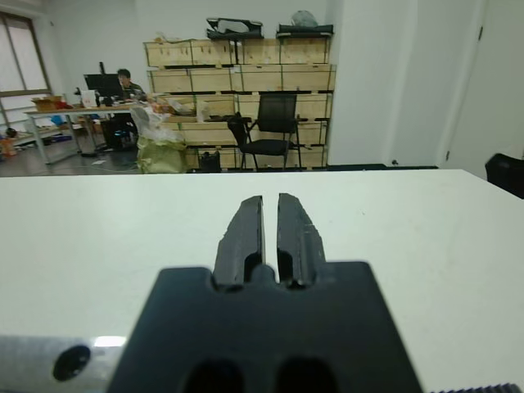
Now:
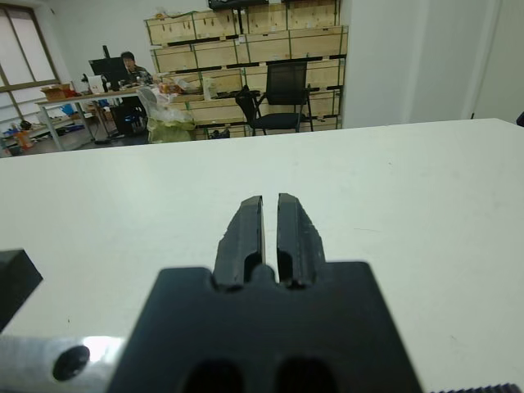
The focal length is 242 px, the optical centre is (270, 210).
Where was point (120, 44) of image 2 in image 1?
[116, 61]
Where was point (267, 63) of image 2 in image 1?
[259, 93]
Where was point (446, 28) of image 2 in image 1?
[425, 73]
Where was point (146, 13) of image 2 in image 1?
[146, 36]
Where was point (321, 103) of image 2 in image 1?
[309, 133]
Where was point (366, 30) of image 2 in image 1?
[352, 70]
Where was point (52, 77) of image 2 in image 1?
[44, 87]
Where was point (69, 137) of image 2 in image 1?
[54, 148]
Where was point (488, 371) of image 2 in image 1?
out of view
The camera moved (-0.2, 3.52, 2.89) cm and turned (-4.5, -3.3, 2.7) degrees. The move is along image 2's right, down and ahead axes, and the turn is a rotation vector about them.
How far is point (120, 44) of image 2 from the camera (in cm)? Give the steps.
Match in image 1: (116, 61)
Lens distortion: small
Corrected for the turn = (116, 61) rotated by (4.5, 3.3, -2.7) degrees = (120, 47)
Shift in y = 47 - 44 = 3 px, too small to triangulate
Estimated depth ≈ 353.9 cm
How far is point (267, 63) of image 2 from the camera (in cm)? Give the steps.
Match in image 1: (259, 93)
Lens distortion: small
Corrected for the turn = (259, 93) rotated by (4.5, 3.3, -2.7) degrees = (267, 69)
Shift in y = 69 - 63 = 6 px, too small to triangulate
Estimated depth ≈ 239.2 cm
